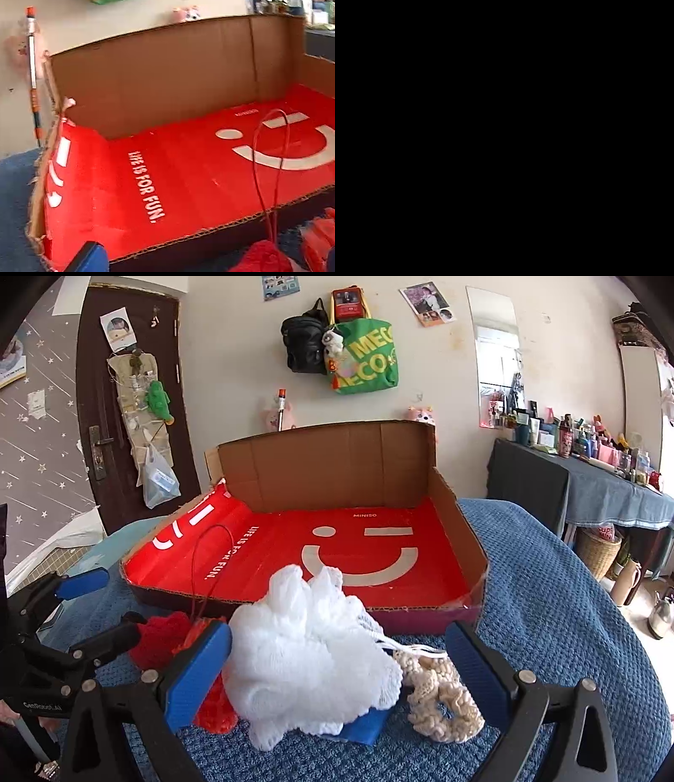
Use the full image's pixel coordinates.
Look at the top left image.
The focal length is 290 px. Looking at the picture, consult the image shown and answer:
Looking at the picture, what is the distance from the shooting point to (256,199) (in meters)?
0.237

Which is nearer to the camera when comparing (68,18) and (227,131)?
(227,131)

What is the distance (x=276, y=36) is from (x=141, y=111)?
0.232m

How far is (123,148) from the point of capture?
0.381 metres

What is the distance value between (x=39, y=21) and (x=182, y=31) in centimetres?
106.7

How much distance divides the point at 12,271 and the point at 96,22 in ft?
4.020

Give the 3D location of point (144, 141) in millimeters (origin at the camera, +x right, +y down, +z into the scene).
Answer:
(-30, 7, 390)

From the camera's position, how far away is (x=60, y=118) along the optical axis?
1.110ft

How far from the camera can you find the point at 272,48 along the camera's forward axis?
41.4 centimetres

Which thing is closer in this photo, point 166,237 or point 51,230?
point 51,230

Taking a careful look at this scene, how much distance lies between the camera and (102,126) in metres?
0.400

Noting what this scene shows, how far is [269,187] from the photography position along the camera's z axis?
24.8cm

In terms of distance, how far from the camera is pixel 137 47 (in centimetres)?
37.3

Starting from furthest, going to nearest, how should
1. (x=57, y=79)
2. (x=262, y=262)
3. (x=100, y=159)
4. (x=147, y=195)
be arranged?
(x=57, y=79)
(x=100, y=159)
(x=147, y=195)
(x=262, y=262)

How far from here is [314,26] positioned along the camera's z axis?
1.244m

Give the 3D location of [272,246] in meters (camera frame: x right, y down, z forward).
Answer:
(0.056, 0.060, 0.143)

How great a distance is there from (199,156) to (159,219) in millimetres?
103

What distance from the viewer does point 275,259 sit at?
13.8 centimetres

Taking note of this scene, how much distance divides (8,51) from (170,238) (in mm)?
1305

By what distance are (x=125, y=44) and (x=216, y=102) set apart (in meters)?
0.157

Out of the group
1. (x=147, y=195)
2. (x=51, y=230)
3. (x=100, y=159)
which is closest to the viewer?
(x=51, y=230)

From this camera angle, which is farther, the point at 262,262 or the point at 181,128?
the point at 181,128

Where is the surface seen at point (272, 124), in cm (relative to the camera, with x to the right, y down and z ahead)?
(13.7, -1.6, 37.0)
